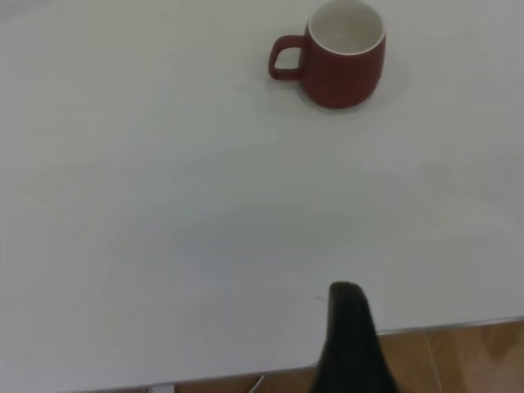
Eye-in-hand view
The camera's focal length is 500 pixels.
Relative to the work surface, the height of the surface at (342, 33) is 5.4 cm.
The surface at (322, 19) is 6.9 cm above the work surface.
